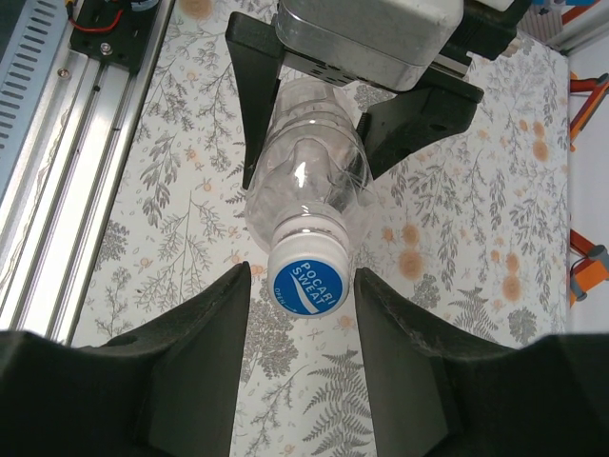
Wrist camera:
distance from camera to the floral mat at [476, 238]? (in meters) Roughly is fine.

0.57 meters

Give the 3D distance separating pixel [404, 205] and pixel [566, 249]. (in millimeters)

346 millimeters

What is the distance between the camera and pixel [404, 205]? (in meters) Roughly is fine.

0.53 meters

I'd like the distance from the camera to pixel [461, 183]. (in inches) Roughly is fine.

23 inches

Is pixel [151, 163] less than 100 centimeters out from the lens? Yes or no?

yes

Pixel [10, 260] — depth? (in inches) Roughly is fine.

14 inches

